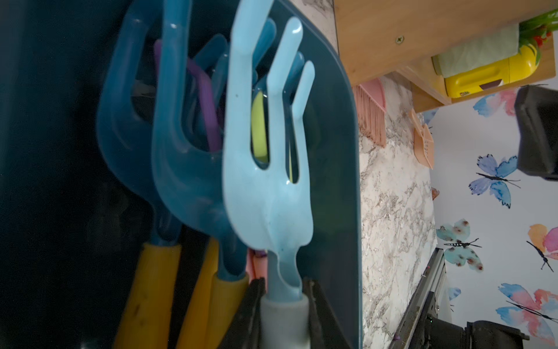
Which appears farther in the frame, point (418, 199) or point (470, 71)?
point (418, 199)

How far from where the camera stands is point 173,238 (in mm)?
99

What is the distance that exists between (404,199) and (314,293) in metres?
0.430

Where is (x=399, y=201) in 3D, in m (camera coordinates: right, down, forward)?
(0.240, 0.044, 0.399)

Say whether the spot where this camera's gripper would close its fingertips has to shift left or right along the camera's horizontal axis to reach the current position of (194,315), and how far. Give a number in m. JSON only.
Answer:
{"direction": "left", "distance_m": 0.044}

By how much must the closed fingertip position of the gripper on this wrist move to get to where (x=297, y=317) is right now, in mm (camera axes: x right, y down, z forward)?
(5, -7, -30)

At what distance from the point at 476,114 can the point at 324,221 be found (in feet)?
2.162

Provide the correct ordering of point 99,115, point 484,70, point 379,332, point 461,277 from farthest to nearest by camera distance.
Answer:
1. point 461,277
2. point 484,70
3. point 379,332
4. point 99,115

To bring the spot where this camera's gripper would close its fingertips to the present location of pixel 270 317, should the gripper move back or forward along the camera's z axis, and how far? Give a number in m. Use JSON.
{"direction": "back", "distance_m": 0.030}

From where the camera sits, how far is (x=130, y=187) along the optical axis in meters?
0.084

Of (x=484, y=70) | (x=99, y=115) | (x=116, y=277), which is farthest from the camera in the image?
(x=484, y=70)

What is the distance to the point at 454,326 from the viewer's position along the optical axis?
0.403m

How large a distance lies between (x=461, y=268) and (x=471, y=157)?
0.328 m

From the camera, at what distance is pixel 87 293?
0.091 meters

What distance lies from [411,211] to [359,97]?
0.310m

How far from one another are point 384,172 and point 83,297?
389 mm

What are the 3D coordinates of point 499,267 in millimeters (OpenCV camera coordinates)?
(619, 238, 553)

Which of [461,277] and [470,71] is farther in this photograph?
[461,277]

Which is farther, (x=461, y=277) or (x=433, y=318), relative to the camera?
(x=461, y=277)

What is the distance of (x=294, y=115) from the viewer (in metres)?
0.118

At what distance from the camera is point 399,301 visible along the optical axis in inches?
14.43

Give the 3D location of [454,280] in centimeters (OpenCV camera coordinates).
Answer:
(55.8, 30.9, 63.1)

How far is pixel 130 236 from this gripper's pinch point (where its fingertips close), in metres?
0.083

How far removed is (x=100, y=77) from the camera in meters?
0.084

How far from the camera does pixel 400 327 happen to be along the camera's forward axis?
36.0 cm

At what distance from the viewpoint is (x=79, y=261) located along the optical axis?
0.295ft

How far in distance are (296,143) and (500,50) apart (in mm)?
381
